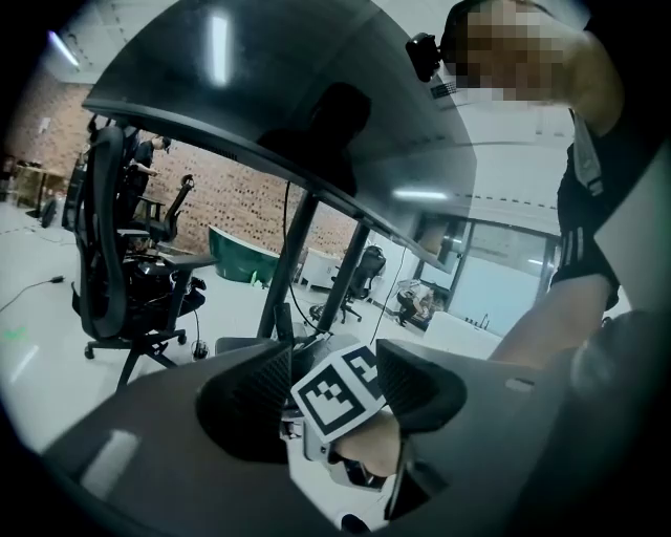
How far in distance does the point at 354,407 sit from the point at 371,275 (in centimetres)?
229.8

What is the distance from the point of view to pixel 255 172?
231.7 centimetres

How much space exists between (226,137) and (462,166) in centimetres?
83.9

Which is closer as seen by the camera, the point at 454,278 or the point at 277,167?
the point at 277,167

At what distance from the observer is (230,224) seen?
2356 millimetres

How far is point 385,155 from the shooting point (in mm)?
286

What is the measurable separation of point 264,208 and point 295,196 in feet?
2.079

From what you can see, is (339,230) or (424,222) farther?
(339,230)

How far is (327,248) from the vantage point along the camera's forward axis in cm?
355.2

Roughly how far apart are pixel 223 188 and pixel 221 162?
17.34 inches

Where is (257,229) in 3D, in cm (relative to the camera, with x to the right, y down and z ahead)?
(-142.5, -68.0, 265.3)

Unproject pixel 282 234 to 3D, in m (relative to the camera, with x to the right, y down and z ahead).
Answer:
(-1.050, -0.633, 2.975)

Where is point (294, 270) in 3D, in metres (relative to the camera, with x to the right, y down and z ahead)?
(-0.109, 0.009, 0.402)

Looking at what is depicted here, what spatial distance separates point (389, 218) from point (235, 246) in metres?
2.309

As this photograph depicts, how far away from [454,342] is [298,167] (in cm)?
316.2

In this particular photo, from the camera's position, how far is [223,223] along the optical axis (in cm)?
228.8

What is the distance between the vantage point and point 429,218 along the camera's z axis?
17.53 inches

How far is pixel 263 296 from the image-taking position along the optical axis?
83.67 inches

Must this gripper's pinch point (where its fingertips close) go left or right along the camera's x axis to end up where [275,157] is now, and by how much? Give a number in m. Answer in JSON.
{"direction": "left", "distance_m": 0.093}

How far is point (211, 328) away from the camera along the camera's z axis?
1058mm

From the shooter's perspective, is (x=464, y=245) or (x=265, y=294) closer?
(x=265, y=294)

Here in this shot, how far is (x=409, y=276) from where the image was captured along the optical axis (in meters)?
3.471

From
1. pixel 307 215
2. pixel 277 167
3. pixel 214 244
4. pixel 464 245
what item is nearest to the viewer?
pixel 277 167

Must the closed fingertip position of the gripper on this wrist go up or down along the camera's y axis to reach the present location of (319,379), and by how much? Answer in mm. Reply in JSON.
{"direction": "down", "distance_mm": 54}

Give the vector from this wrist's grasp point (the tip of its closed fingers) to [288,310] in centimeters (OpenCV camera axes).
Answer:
(-11.0, 4.3, 21.7)

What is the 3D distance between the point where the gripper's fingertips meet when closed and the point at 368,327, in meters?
2.504

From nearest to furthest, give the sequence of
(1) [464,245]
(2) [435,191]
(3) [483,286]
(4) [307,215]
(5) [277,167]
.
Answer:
(5) [277,167]
(4) [307,215]
(2) [435,191]
(3) [483,286]
(1) [464,245]
